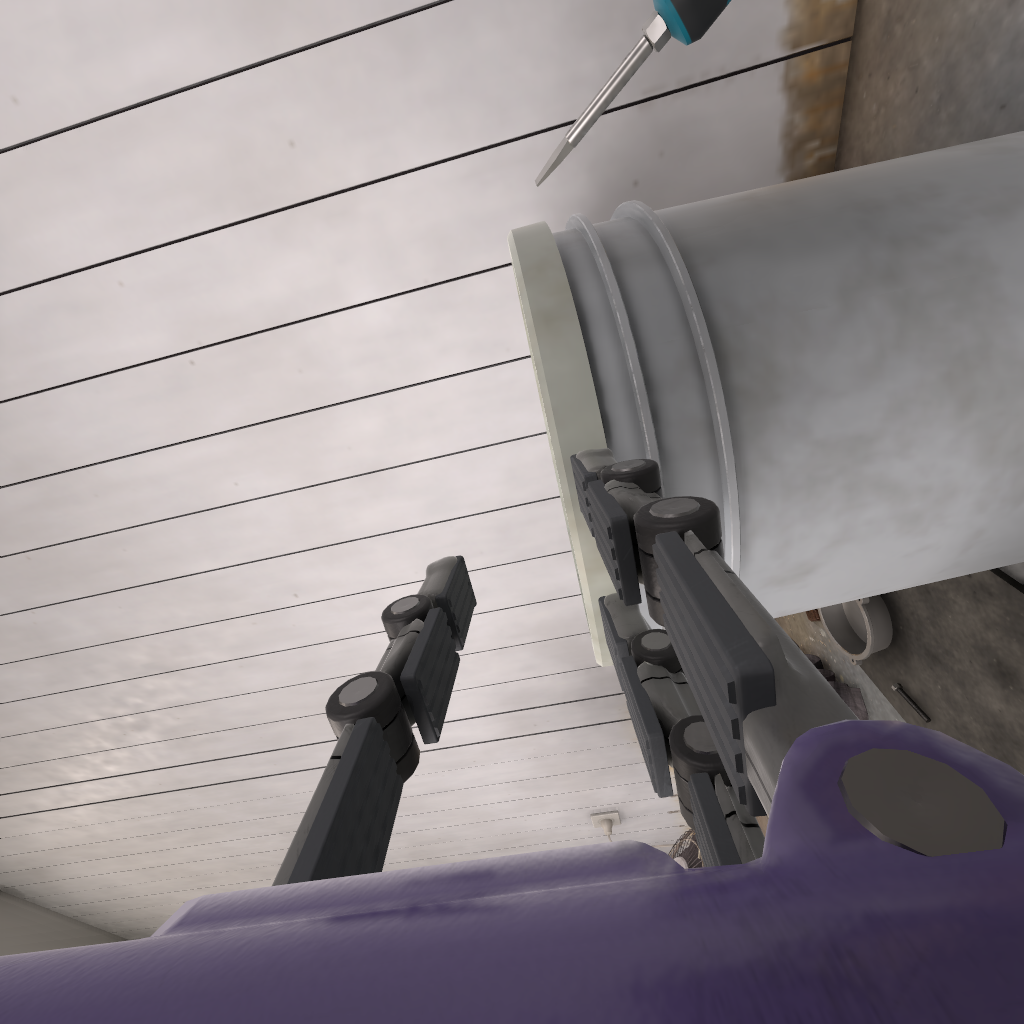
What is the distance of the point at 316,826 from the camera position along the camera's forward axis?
0.070 metres

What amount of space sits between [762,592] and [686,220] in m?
0.191

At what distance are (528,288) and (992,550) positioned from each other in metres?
0.268

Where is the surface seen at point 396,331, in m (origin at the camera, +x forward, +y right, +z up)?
(0.564, -0.143, 0.224)

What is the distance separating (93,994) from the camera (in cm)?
2.7

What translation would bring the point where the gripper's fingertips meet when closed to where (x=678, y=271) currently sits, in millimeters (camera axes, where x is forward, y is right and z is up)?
(52, 67, 130)

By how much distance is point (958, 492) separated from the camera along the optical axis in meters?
0.203

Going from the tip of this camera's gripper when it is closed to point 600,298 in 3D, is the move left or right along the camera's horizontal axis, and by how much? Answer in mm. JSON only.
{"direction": "right", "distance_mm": 35}

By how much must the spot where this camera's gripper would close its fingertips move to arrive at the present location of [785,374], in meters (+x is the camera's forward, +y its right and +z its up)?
(0.046, 0.109, 0.084)

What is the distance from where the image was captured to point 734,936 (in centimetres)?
2.3

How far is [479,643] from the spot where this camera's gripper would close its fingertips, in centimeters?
79.6

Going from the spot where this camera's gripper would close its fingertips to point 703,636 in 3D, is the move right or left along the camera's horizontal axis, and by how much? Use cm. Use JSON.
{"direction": "right", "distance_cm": 1.7}

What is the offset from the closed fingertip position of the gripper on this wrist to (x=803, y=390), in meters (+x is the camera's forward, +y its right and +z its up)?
(0.046, 0.117, 0.077)

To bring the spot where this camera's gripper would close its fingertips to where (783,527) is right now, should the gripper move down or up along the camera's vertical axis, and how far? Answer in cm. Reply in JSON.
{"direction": "up", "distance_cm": 1.9}

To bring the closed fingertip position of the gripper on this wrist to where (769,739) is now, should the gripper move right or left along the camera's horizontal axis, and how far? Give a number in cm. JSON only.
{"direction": "right", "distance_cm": 1.9}

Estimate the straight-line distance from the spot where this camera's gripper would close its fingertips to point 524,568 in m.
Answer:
0.653

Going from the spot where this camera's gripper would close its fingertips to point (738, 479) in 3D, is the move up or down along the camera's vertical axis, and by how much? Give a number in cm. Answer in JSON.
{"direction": "up", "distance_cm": 4.1}

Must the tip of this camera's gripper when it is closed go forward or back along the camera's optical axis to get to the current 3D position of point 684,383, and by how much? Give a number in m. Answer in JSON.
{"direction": "forward", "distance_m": 0.048}

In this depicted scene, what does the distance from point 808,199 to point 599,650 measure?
246 mm

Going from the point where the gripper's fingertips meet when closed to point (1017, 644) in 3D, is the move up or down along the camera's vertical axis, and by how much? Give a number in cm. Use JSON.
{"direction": "down", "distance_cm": 8.5}
